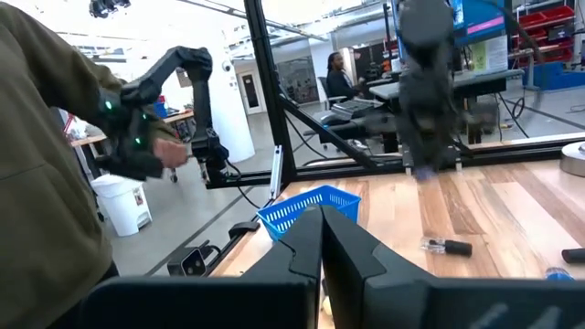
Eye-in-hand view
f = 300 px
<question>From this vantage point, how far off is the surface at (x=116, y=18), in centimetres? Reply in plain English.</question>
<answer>Along the camera's viewing axis, the surface at (x=116, y=18) is 404.1 cm out.</answer>
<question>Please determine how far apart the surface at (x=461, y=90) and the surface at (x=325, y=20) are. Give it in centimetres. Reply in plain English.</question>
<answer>The estimated distance from the surface at (x=325, y=20) to the surface at (x=461, y=90) is 394.7 cm.</answer>
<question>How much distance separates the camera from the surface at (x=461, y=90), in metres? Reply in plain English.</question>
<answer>From the lens, the surface at (x=461, y=90) is about 1.116 m away.</answer>
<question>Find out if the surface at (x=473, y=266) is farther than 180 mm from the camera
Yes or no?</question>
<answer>yes</answer>
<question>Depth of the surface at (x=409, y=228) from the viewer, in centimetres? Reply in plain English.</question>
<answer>The distance between the lens and the surface at (x=409, y=228) is 47.7 cm.</answer>
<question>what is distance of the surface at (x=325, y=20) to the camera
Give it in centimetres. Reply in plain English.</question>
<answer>The surface at (x=325, y=20) has a depth from the camera of 454.3 cm.</answer>
